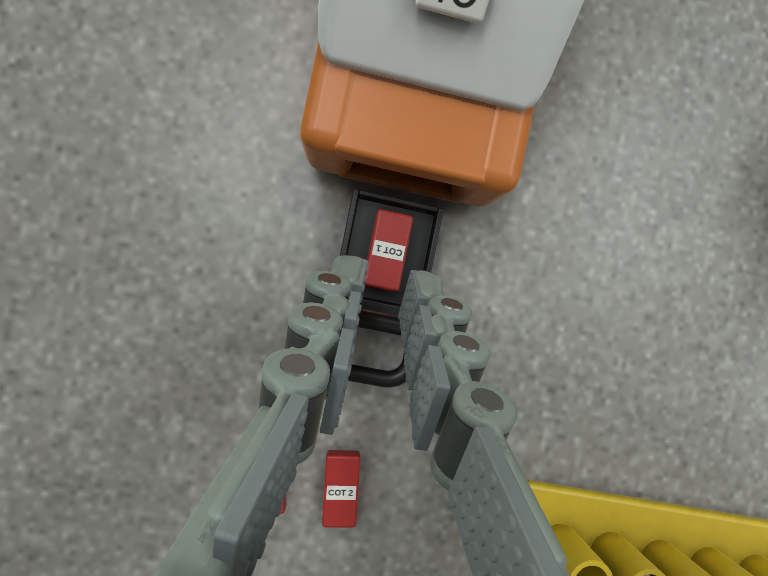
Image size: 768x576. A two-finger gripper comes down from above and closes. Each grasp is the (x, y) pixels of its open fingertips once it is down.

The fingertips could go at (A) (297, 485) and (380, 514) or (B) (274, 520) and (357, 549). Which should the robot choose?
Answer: A

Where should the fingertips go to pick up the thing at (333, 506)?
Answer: [[304, 485], [379, 484]]

